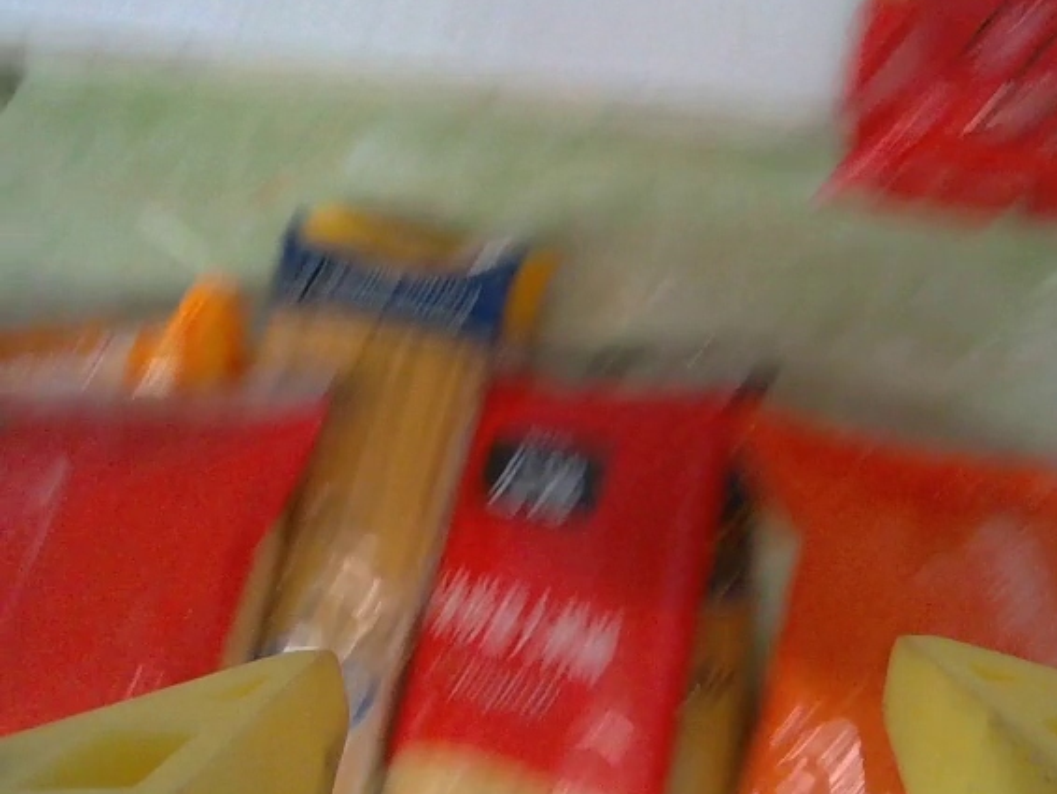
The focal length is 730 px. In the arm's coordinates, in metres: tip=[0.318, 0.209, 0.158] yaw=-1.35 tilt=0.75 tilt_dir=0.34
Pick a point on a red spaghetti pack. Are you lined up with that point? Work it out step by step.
Red spaghetti pack: pixel (1018, 83)
Spot straight below the gripper: (658, 653)
Error right in the picture ≈ 0.088 m
Error up in the picture ≈ 0.118 m
Picture right, in the arm's axes = (cos(yaw), sin(yaw)) = (cos(-1.35), sin(-1.35)) = (0.219, -0.976)
Picture up, in the arm's axes = (-sin(yaw), cos(yaw)) = (0.976, 0.219)
Move = error right * picture right + error up * picture up = 0.088 * (0.219, -0.976) + 0.118 * (0.976, 0.219) = (0.134, -0.060) m
New position = tip + move = (0.318, 0.209) + (0.134, -0.060) = (0.452, 0.149) m
Length of the move = sqrt(0.134^2 + (-0.060)^2) = 0.147 m
Lined up (within 0.02 m)? 0.147 >= 0.02, so no
